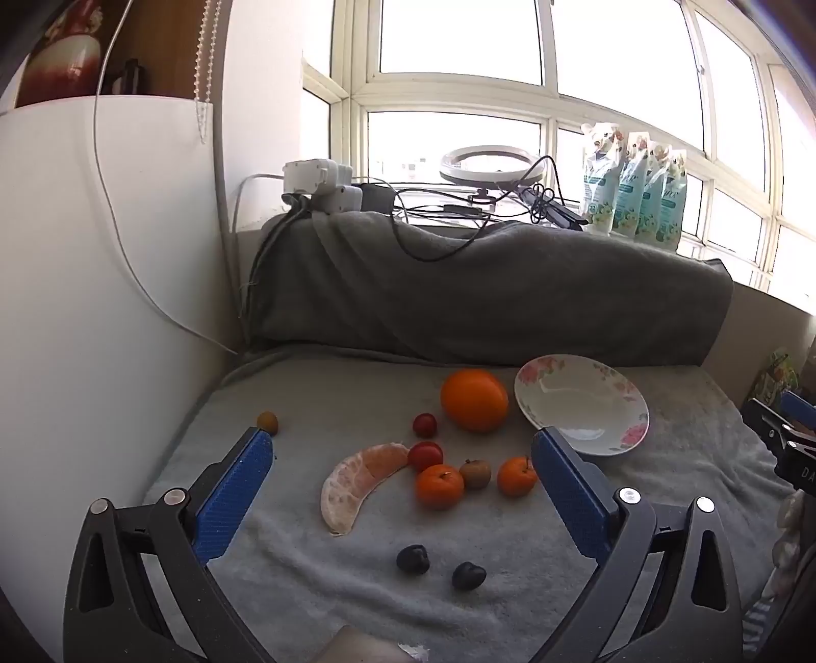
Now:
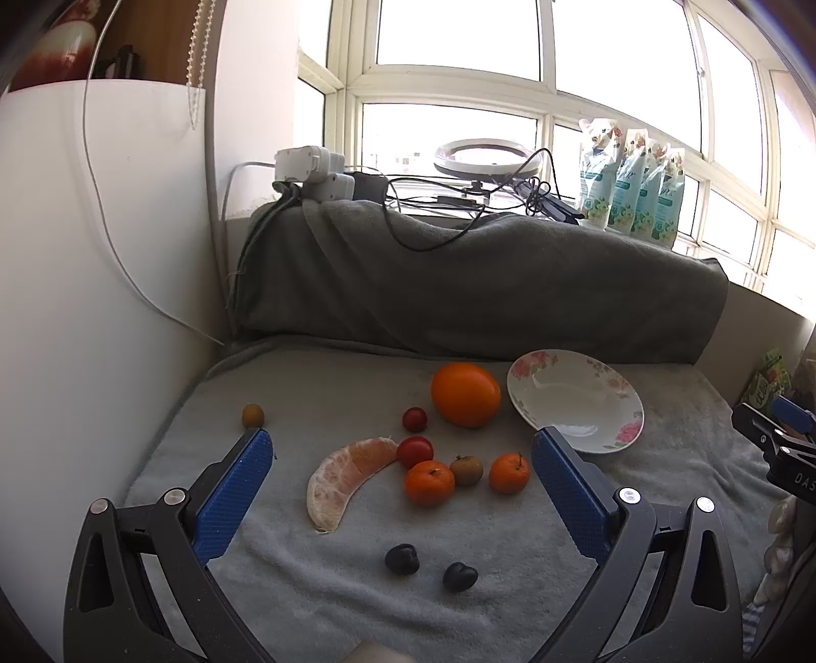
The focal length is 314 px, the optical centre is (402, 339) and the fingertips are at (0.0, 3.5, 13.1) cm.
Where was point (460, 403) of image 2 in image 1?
[469, 408]
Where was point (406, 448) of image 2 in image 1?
[417, 452]
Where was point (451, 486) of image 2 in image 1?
[460, 489]
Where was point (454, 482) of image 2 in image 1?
[463, 485]
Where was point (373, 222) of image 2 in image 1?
[381, 233]
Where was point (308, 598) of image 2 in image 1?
[323, 599]
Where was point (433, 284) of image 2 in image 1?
[441, 293]
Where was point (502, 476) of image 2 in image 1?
[510, 479]
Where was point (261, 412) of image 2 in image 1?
[275, 419]
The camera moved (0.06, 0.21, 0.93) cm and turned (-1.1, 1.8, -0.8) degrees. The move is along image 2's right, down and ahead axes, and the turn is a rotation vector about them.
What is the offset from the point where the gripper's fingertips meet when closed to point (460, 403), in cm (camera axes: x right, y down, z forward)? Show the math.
Same point in image 1: (469, 408)
Lens distortion: small
Without the rotation = (469, 408) rotated by (1.1, -1.8, 0.8) degrees = (458, 402)
Disparity in x = 458 - 460 = -2 px, too small to triangulate
Depth by eye ≈ 29.7 cm
Right of the camera ≈ 5.7 cm
Down from the camera ≈ 6.2 cm
Offset = (right, down, depth) - fingertips = (5.7, 6.2, 29.7) - (0.0, 3.5, 13.1) = (5.7, 2.7, 16.6) cm
Would the fingertips close on that exact spot? no
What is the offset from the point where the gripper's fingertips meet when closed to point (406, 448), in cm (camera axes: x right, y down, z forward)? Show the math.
Same point in image 1: (417, 452)
Lens distortion: small
Without the rotation = (417, 452) rotated by (1.1, -1.8, 0.8) degrees = (406, 445)
Disparity in y = 445 - 448 = -3 px, too small to triangulate
Depth by eye ≈ 26.7 cm
Right of the camera ≈ 0.4 cm
Down from the camera ≈ 9.7 cm
Offset = (right, down, depth) - fingertips = (0.4, 9.7, 26.7) - (0.0, 3.5, 13.1) = (0.4, 6.2, 13.6) cm
Would the fingertips close on that exact spot? no
